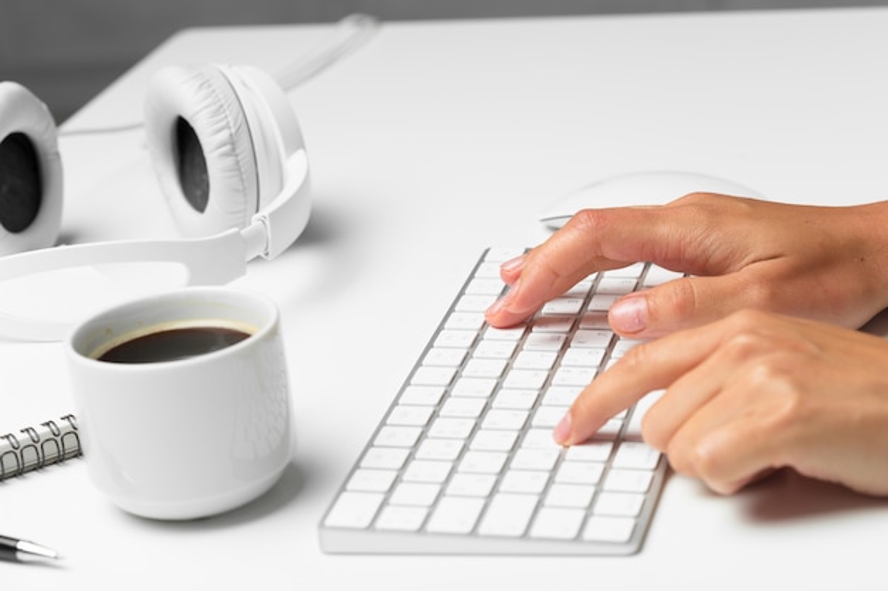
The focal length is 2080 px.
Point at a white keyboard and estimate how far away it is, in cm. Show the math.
Location: (504, 437)
Edge pixels: (325, 550), (674, 275)
Size in the image = sqrt((674 - 325)^2 + (550 - 275)^2) = 444 px
Actual size: about 16.8 cm
Distance = focal length * actual size / size in the image = 2080 * 16.8 / 444 = 78.7 cm
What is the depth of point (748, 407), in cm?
75.5
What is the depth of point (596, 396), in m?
0.79
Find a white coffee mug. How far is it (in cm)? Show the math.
Location: (183, 401)
Edge pixels: (180, 518), (186, 288)
Size in the image = sqrt((186 - 180)^2 + (518 - 288)^2) = 230 px
Actual size: about 8.4 cm
Distance = focal length * actual size / size in the image = 2080 * 8.4 / 230 = 76.0 cm
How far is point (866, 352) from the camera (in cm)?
78.9
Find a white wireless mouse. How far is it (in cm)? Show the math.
Location: (639, 193)
Edge pixels: (542, 213), (758, 193)
Size in the image = sqrt((758 - 542)^2 + (213 - 193)^2) = 217 px
Actual size: about 10.6 cm
Distance = focal length * actual size / size in the image = 2080 * 10.6 / 217 = 101.6 cm
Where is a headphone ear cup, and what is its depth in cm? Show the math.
Location: (202, 149)
Edge pixels: (179, 67), (223, 230)
Size in the image = sqrt((223 - 179)^2 + (230 - 67)^2) = 169 px
Actual size: about 8.3 cm
Distance = focal length * actual size / size in the image = 2080 * 8.3 / 169 = 102.2 cm
